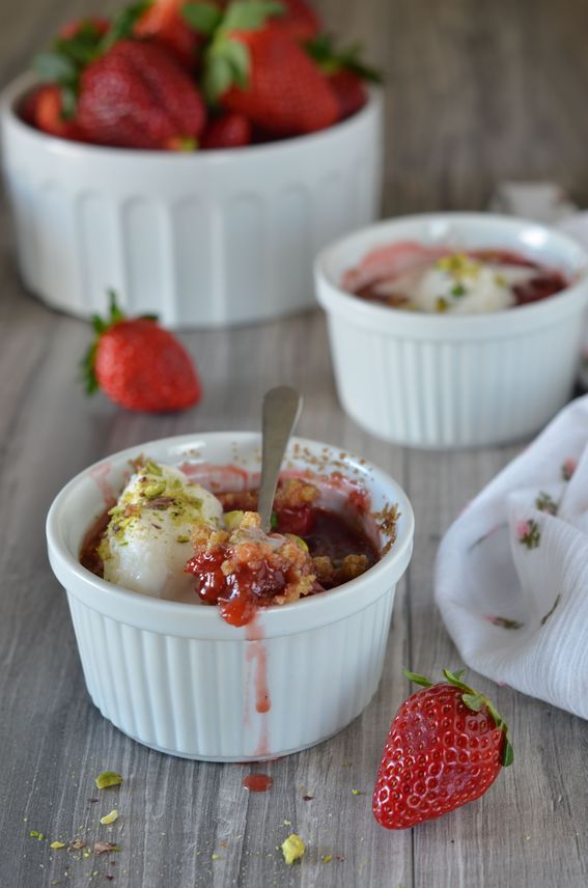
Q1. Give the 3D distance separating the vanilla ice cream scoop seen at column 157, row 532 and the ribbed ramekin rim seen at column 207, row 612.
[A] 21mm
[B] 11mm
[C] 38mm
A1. C

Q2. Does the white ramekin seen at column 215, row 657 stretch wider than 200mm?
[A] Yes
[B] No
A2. B

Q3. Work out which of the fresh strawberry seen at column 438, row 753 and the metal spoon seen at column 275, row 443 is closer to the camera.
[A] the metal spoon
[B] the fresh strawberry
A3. B

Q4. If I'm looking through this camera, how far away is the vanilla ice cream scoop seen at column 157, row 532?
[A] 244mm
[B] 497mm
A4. B

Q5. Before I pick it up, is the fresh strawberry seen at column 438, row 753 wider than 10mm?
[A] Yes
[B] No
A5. A

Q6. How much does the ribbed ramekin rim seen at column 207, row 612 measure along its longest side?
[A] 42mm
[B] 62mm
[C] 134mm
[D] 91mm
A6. D

